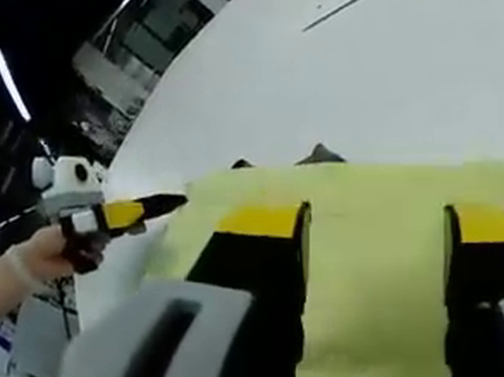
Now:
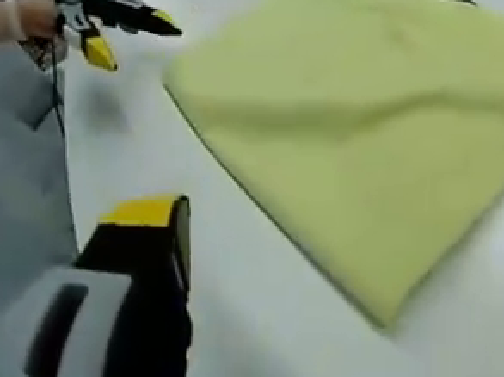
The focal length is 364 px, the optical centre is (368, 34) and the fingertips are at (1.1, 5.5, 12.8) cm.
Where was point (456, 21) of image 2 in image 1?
[334, 188]
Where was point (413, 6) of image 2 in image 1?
[288, 182]
